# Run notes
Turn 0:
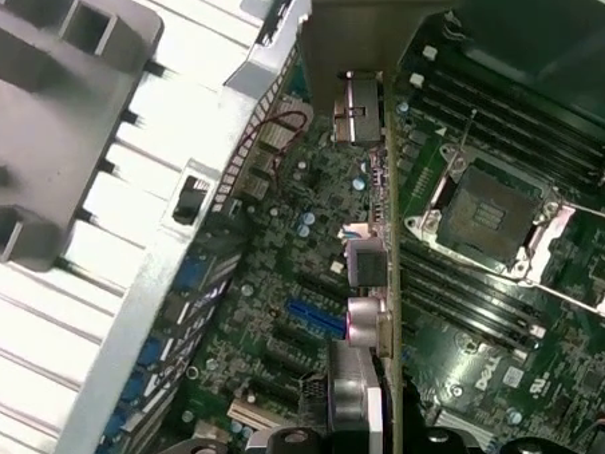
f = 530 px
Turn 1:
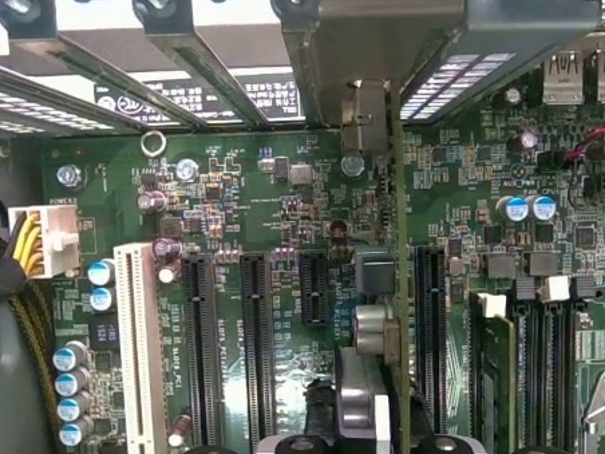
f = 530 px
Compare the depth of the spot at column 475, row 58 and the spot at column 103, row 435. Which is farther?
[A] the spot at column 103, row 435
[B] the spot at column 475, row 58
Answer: A
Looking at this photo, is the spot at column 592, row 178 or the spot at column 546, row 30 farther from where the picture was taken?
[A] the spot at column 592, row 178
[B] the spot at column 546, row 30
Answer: A
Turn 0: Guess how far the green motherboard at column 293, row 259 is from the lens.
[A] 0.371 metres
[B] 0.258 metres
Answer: A
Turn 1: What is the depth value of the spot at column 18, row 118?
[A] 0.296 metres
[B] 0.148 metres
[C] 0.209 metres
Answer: B
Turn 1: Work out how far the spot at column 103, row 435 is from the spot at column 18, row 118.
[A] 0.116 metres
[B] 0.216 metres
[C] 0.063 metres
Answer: A
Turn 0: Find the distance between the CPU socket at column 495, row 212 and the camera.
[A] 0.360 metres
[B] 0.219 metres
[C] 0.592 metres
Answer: A
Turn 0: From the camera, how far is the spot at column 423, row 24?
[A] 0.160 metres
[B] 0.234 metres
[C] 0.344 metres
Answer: C
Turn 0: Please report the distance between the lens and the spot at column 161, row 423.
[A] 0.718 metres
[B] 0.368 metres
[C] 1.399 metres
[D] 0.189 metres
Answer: B
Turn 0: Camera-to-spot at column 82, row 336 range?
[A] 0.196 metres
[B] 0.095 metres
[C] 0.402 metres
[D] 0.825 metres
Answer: C
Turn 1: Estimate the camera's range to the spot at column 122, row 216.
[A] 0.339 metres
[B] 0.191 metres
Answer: B
